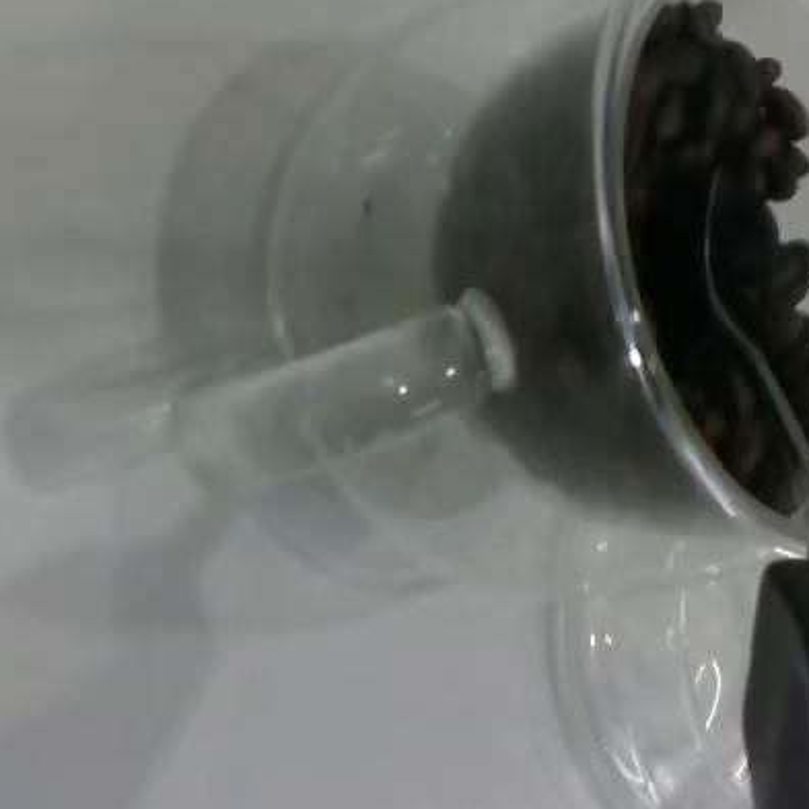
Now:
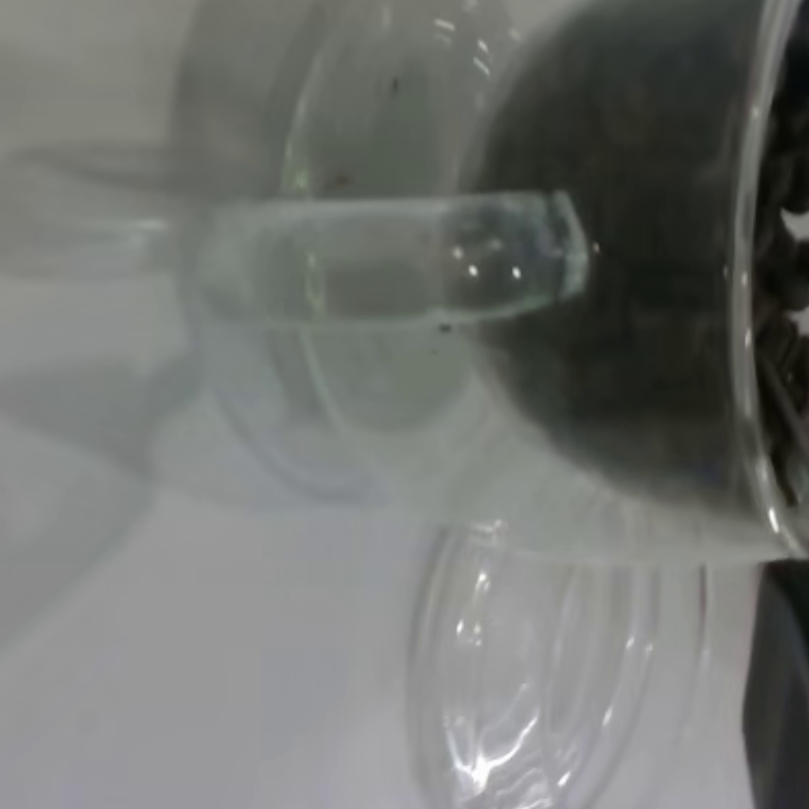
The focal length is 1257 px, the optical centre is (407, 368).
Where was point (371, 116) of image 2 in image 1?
[348, 239]
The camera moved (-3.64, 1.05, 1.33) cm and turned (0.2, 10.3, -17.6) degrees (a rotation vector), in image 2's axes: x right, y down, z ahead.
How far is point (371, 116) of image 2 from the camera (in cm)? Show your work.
Same point in image 1: (348, 239)
Lens distortion: small
Without the rotation = (348, 239) rotated by (-0.2, -10.3, 17.6) degrees = (163, 194)
Parallax in x = 163 - 371 = -208 px
Pixels from centre = 163 - 407 = -244 px
Depth = (focal length × move right - pixels from centre × move ahead) / parallax = (1257 × (-3.64) - (-244) × 1.33) / (-208) = (-4575.48 - (-324.52)) / (-208) = -4250.96 / (-208) = 20.4 cm
